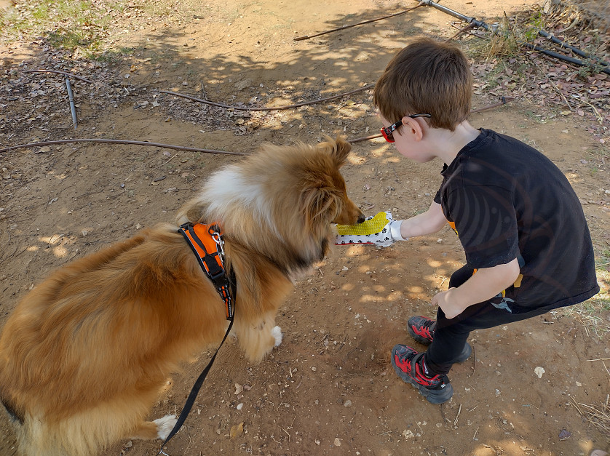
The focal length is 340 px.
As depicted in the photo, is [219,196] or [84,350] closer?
[84,350]

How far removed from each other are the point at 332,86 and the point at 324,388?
5.35m

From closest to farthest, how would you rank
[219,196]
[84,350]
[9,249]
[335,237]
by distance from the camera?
[84,350], [219,196], [335,237], [9,249]

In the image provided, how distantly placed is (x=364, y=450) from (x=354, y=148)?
3932 mm

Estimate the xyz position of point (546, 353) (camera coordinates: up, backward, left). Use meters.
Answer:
(-1.00, -2.75, -1.93)

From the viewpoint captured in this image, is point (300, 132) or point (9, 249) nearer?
point (9, 249)

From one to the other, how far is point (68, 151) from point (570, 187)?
6.27 metres

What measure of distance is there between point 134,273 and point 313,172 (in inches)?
50.4

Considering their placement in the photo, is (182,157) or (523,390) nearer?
(523,390)

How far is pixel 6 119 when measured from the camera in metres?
5.92

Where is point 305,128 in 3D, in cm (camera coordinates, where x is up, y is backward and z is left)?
(164, -564, -1)

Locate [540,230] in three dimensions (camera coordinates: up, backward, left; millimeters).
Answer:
(-14, -1676, -1151)

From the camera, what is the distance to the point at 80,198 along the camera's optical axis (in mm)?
4730

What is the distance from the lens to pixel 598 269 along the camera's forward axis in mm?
3195

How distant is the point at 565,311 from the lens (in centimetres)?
296

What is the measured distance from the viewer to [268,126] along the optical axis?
5781mm

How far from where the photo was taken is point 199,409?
9.45 ft

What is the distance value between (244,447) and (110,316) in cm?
152

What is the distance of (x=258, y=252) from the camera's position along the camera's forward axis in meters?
2.36

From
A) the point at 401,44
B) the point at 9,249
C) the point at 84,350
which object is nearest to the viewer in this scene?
the point at 84,350

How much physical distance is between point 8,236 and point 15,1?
29.0ft

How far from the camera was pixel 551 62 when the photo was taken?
6039 millimetres

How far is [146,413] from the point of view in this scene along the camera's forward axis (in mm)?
2432
